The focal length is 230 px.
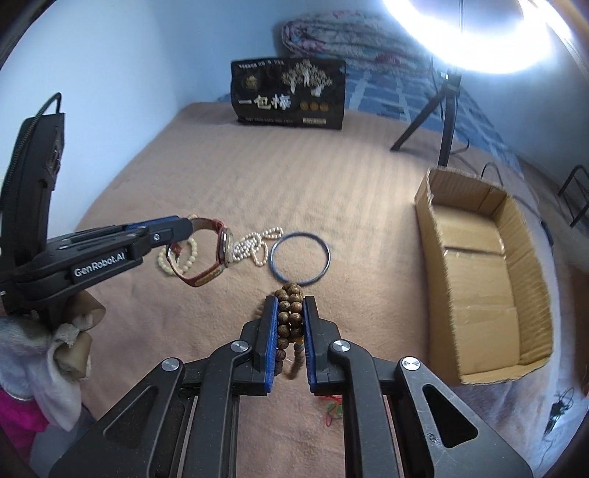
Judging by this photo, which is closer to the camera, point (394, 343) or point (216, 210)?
point (394, 343)

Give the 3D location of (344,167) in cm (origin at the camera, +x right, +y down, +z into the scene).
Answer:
(8.9, -12.5, 34.5)

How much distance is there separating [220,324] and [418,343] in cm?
21.1

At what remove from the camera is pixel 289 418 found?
0.548 feet

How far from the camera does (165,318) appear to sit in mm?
231

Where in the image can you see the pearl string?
(254, 246)

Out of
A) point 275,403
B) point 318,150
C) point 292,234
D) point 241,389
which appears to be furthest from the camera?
point 318,150

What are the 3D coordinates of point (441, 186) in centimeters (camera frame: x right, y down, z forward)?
(21.4, -8.2, 25.9)

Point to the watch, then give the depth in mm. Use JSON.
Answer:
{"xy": [206, 254], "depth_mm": 274}

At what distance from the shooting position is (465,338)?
17.6cm

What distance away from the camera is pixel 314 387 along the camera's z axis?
64mm

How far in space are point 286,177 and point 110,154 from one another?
0.437m

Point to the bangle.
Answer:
[300,259]

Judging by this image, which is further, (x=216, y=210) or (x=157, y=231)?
(x=216, y=210)

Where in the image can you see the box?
(486, 279)

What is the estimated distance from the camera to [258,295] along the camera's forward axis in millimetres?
239

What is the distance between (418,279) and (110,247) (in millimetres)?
281

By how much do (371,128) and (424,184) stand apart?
0.241 metres

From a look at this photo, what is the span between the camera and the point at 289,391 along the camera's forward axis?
18.2 centimetres

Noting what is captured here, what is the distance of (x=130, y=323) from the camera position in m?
0.228

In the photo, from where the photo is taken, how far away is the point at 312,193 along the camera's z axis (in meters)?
0.316

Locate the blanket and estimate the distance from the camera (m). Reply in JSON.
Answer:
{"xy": [295, 177], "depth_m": 0.339}
